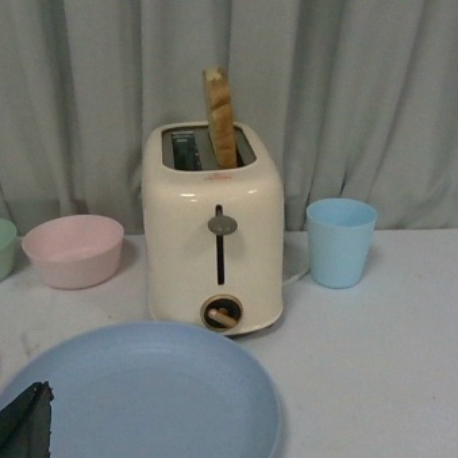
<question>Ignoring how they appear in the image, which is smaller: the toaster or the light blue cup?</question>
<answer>the light blue cup</answer>
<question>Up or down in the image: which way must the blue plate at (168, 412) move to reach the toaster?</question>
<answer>up</answer>
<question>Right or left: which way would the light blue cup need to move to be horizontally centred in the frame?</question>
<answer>left</answer>
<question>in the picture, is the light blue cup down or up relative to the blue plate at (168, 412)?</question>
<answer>up</answer>
